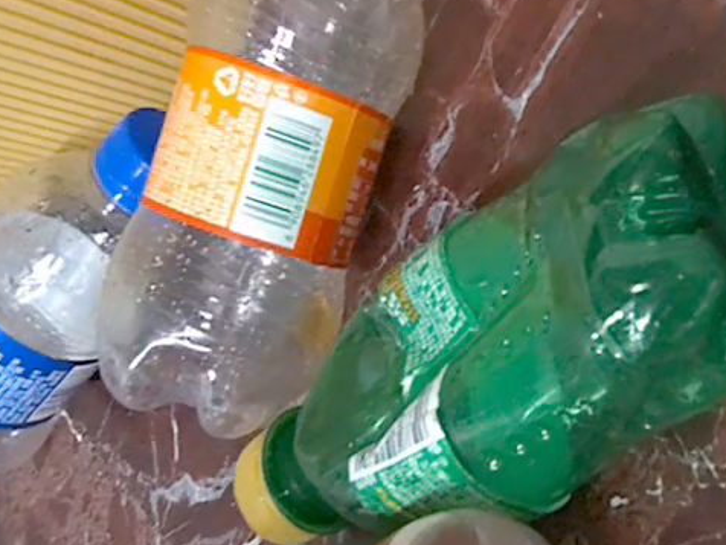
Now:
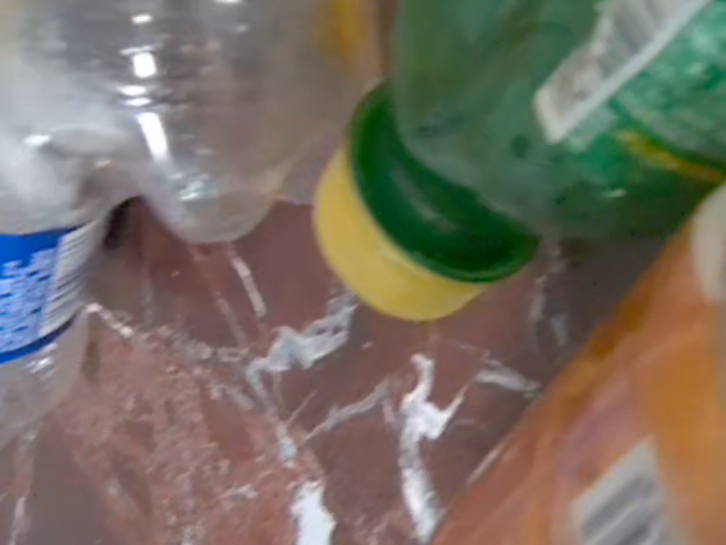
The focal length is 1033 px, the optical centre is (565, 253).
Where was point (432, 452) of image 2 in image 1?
out of view
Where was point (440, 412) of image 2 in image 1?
out of view
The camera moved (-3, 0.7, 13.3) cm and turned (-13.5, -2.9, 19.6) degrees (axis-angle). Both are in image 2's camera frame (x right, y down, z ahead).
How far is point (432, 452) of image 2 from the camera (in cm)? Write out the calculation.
In image 1: out of view, so can't triangulate
Depth ~ 19.5 cm
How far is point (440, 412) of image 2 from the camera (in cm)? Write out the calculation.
In image 1: out of view, so can't triangulate
Depth ~ 19.1 cm
